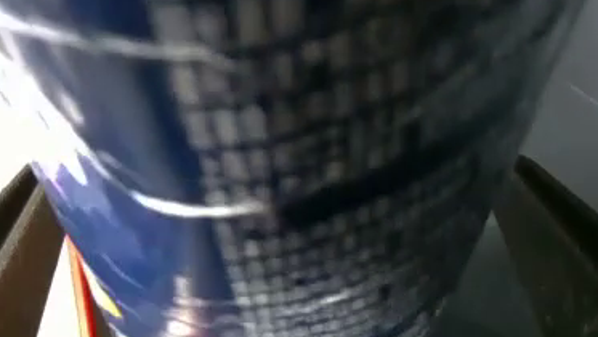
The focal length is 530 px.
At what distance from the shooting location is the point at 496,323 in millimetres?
161

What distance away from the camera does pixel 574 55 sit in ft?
0.686

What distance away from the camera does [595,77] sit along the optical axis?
0.666ft

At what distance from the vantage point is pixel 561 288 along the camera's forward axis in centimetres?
9.7

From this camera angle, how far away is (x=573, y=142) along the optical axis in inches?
7.48

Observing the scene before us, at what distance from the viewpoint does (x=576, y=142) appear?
19.0cm

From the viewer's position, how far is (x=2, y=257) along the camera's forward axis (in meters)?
0.082
